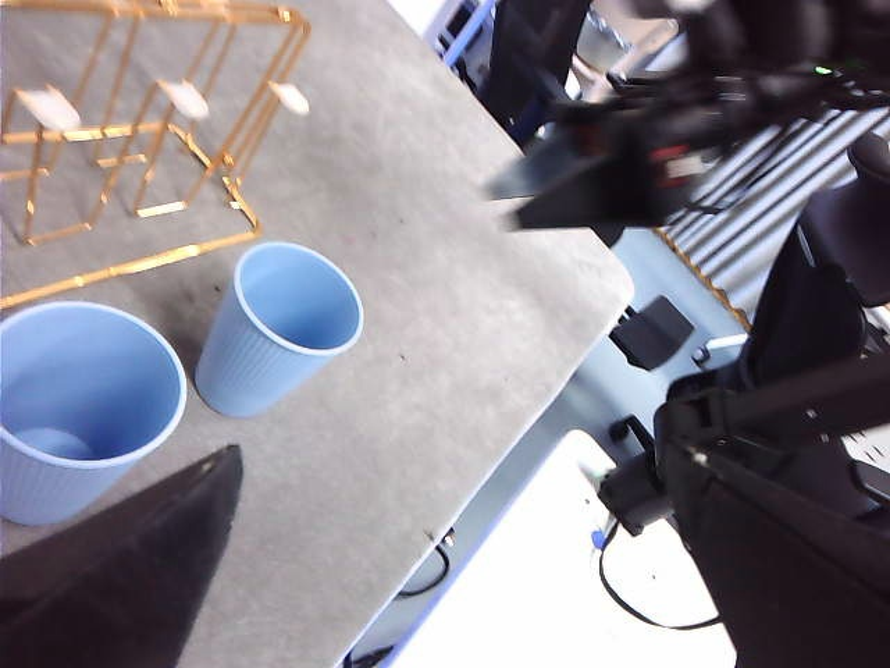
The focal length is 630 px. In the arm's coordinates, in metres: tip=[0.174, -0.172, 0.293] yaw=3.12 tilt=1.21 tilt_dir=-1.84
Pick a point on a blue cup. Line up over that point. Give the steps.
Blue cup: at (288, 316)
Going straight down, the gripper lands: below the image
Gap right in the image ≈ 0.008 m
Gap up in the image ≈ 0.249 m
Image right, in the arm's axes = (cos(yaw), sin(yaw)) = (cos(3.12), sin(3.12)) = (-1.000, 0.022)
Image up, in the arm's axes = (-sin(yaw), cos(yaw)) = (-0.022, -1.000)
Move = gap right × image right + gap up × image up = 0.008 × (-1.000, 0.022) + 0.249 × (-0.022, -1.000) = (-0.013, -0.249) m
New position = tip + move = (0.174, -0.172) + (-0.013, -0.249) = (0.161, -0.421) m
Distance to move = √((-0.013)² + (-0.249)²) = 0.249 m
Lined up before moving (within 0.02 m)? 0.249 ≥ 0.02, so no
